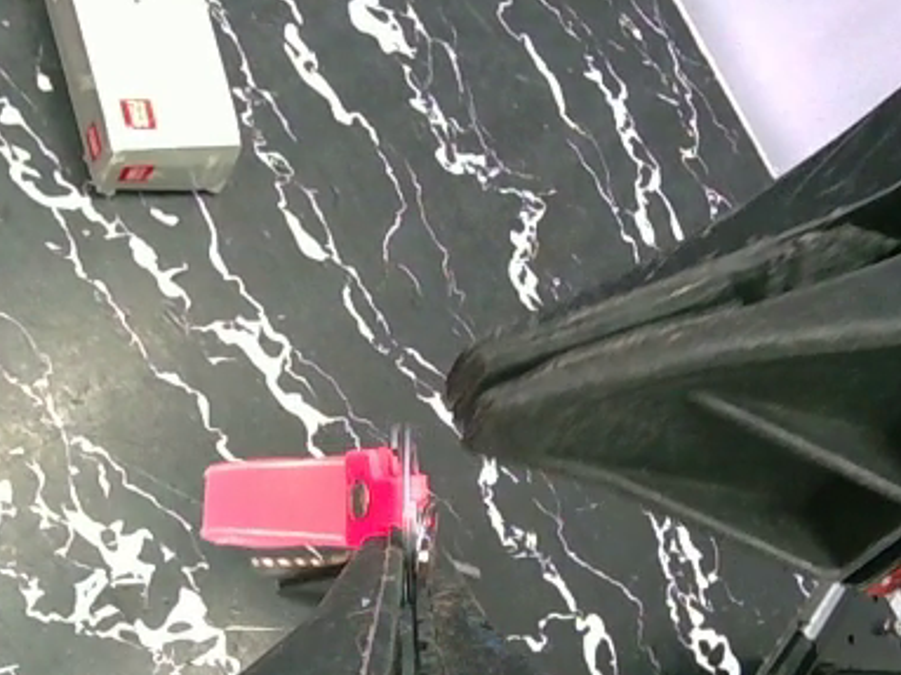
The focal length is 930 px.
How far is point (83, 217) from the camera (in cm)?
36.1
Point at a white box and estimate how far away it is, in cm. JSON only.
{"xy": [135, 34], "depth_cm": 34.8}
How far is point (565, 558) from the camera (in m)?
0.46
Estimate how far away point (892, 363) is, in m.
0.15
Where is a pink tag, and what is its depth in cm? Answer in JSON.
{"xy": [299, 502], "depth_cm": 18.3}
